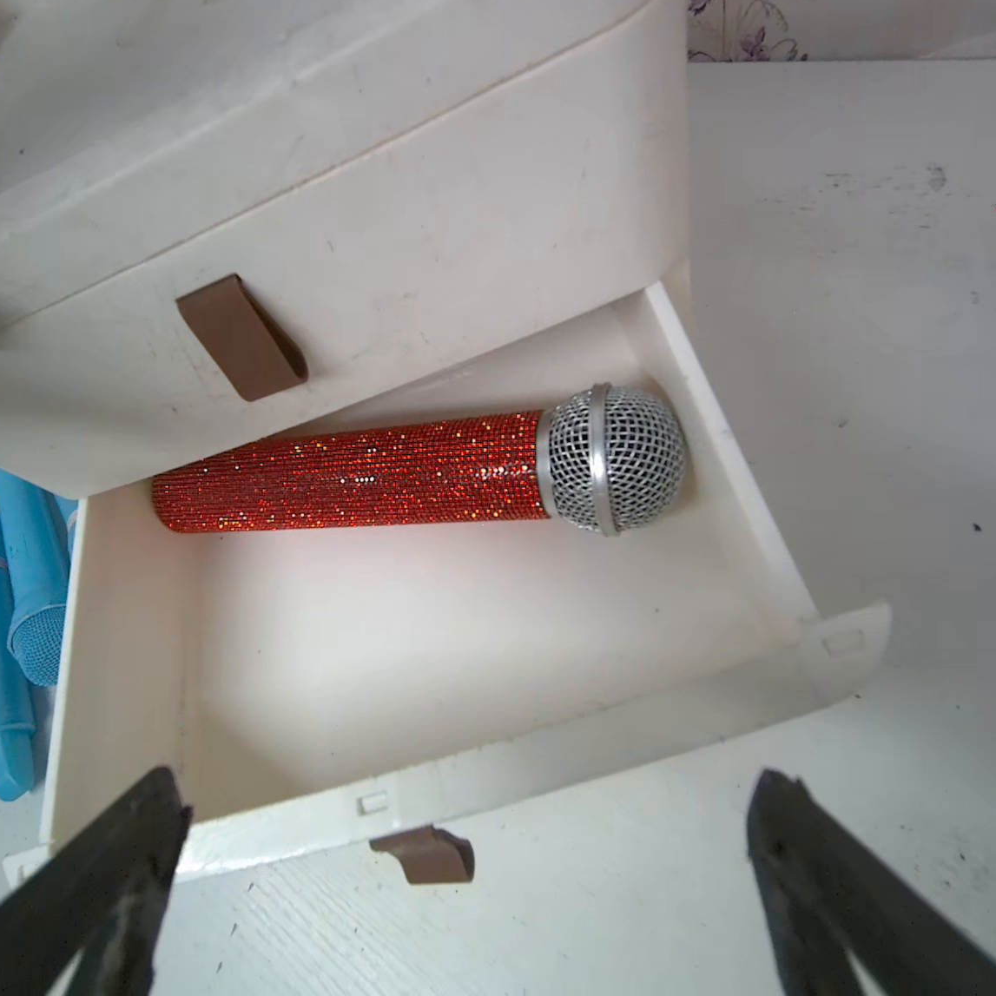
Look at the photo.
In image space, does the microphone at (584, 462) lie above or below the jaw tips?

Above

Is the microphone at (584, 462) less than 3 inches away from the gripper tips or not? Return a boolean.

False

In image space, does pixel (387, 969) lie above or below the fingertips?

Below

